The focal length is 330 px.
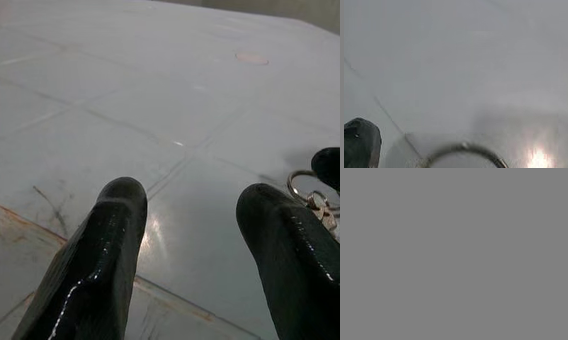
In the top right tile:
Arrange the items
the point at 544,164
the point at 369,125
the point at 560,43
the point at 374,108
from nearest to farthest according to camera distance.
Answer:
the point at 369,125, the point at 544,164, the point at 374,108, the point at 560,43

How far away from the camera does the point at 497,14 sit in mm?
205

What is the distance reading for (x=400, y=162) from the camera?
126 millimetres

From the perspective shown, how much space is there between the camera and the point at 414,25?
0.200 metres

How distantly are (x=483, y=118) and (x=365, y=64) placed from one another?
72 mm

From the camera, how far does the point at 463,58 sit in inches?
6.85

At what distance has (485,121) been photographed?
141 mm

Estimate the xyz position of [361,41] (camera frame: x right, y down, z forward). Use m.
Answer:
(-0.054, -0.024, 0.189)

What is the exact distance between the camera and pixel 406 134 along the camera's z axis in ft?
0.450

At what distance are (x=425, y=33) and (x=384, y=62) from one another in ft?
0.105

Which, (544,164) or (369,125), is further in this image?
(544,164)

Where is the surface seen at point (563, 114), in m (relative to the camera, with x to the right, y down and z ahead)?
(0.047, 0.014, 0.142)

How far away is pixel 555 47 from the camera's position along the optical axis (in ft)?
0.587

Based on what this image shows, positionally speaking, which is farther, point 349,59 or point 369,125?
point 349,59

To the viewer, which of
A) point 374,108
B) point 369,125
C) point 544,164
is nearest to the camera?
point 369,125

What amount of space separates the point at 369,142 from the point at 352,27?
0.126 m

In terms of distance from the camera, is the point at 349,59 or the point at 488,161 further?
the point at 349,59

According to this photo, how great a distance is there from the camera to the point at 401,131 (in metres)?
0.138

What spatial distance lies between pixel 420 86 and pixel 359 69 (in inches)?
1.41

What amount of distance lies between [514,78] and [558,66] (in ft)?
0.080

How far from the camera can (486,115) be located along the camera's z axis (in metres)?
0.143

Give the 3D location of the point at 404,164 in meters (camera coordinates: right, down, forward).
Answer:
(-0.020, 0.032, 0.125)
